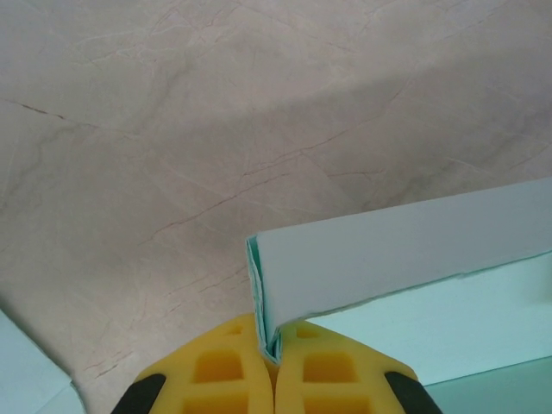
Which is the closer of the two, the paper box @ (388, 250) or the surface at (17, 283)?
the paper box @ (388, 250)
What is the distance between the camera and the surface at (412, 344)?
~152mm
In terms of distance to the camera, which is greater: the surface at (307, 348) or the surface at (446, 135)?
the surface at (446, 135)
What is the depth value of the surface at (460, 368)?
~156mm
